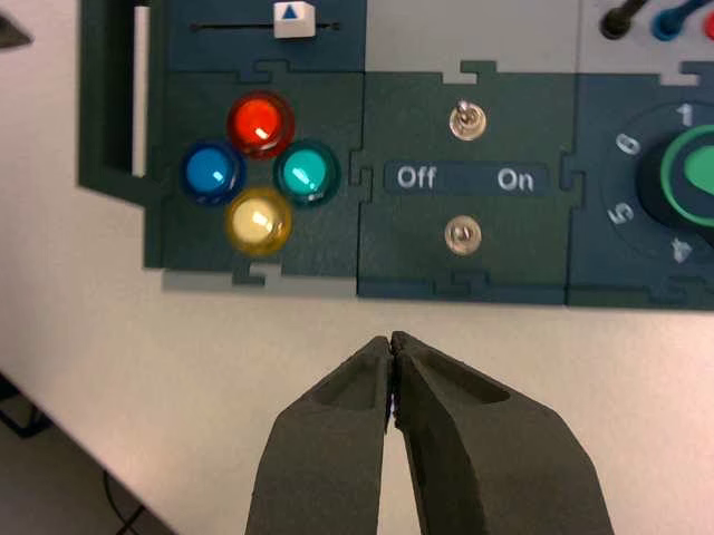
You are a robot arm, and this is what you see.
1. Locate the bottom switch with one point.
(462,235)
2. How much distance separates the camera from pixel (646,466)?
About 303 mm from the camera.
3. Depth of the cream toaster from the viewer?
I'd need a view that shows the cream toaster, and this one doesn't.
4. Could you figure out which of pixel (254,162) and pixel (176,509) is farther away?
Pixel (176,509) sits farther back.
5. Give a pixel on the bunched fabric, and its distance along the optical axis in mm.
I'd need a view that shows the bunched fabric, and this one doesn't.
